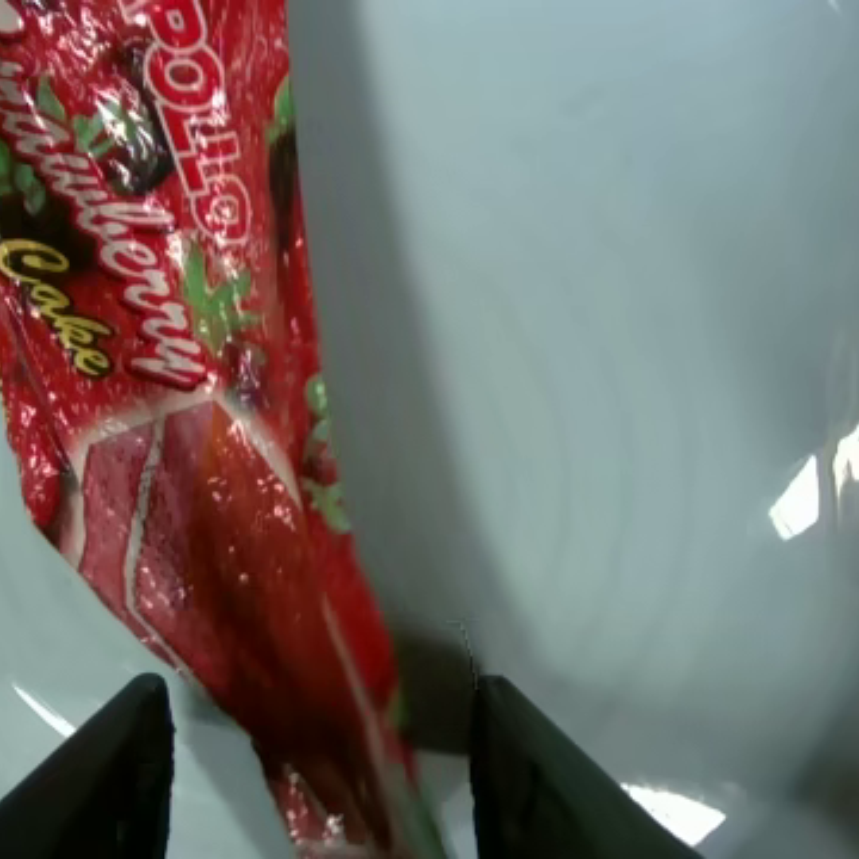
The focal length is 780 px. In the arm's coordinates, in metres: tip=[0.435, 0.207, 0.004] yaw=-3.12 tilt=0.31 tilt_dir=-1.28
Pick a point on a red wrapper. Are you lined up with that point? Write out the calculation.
Red wrapper: pixel (96, 110)
Going straight down, the gripper lands at: (318, 711)
Gap right in the picture: about -0.021 m
Gap up in the picture: about 0.066 m
Picture right, in the arm's axes = (cos(yaw), sin(yaw)) = (cos(-3.12), sin(-3.12)) = (-1.000, -0.022)
Picture up, in the arm's axes = (-sin(yaw), cos(yaw)) = (0.022, -1.000)
Move = gap right * picture right + gap up * picture up = -0.021 * (-1.000, -0.022) + 0.066 * (0.022, -1.000) = (0.022, -0.066) m
Target = tip + move = (0.435, 0.207) + (0.022, -0.066) = (0.457, 0.141) m
Distance to move = sqrt(0.022^2 + (-0.066)^2) = 0.070 m
Lined up (within 0.02 m)? 0.070 >= 0.02, so no
